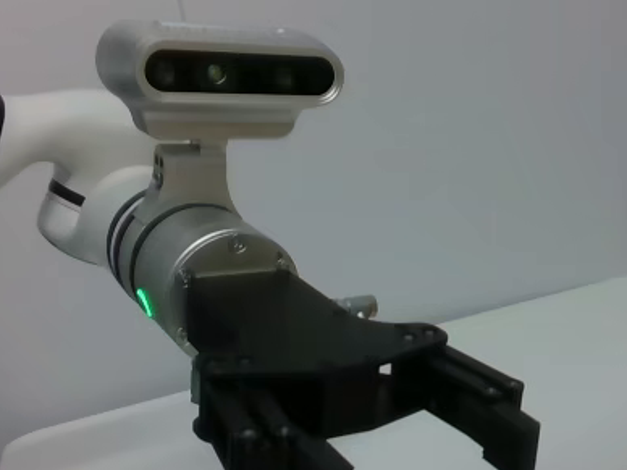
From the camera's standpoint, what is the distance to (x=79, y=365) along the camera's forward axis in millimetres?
836

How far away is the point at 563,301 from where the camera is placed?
0.872 m

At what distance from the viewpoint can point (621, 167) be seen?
89.6 cm

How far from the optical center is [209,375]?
323mm

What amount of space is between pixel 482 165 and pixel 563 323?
163 mm

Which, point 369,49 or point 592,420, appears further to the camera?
point 369,49

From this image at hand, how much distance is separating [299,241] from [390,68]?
168 mm

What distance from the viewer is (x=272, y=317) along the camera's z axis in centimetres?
36.3

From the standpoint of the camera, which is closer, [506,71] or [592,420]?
[592,420]

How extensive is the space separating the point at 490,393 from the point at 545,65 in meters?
0.592

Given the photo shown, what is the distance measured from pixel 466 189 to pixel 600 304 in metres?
0.157

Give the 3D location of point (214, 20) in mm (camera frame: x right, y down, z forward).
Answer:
(-80, -174, 819)

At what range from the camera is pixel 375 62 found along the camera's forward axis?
0.842m

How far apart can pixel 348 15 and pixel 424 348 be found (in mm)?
533

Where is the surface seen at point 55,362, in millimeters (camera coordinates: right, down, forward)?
(-211, 106, 831)

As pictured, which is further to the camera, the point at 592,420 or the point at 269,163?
the point at 269,163

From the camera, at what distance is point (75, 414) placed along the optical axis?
0.841 m

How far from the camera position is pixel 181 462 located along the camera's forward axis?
677 mm

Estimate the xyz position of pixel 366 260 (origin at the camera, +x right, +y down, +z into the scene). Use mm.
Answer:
(47, 23, 871)

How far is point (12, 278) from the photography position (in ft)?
2.667

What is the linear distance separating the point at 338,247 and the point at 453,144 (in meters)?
0.137
